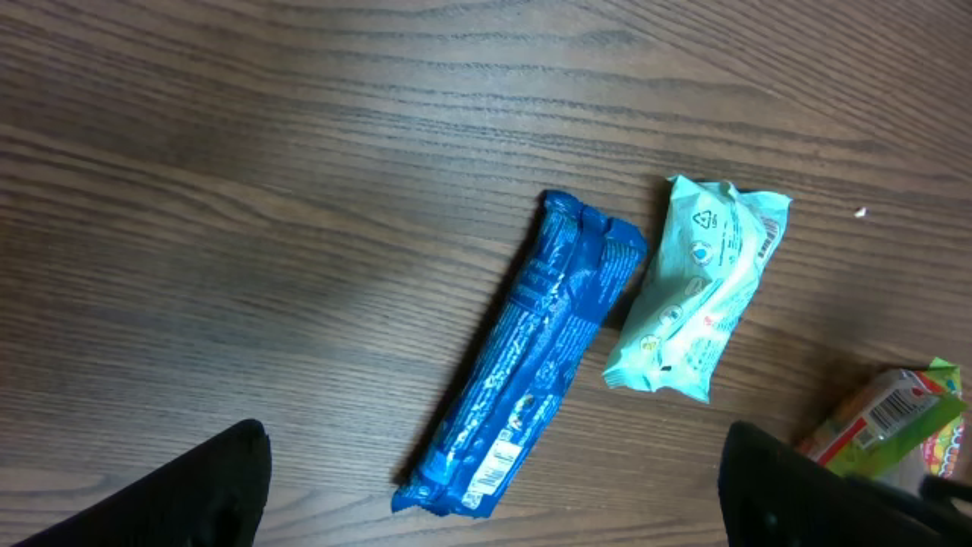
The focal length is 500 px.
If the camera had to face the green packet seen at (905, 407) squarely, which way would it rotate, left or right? right
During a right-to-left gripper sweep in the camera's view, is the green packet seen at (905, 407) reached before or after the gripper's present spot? before
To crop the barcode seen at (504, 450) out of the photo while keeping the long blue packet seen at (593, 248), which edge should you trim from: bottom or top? bottom
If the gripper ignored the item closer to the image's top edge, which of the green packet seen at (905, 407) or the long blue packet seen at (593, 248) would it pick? the green packet
